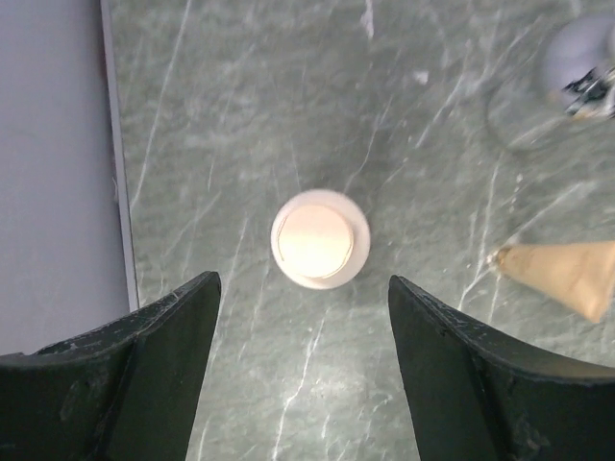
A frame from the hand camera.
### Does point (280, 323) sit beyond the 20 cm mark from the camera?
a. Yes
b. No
a.

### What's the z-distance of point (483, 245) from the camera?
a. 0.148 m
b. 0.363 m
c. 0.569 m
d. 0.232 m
b.

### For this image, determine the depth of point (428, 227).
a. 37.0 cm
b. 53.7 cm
a.

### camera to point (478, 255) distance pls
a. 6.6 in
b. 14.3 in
b.

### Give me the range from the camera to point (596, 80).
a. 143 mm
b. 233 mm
b.

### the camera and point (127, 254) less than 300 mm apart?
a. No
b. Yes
a.

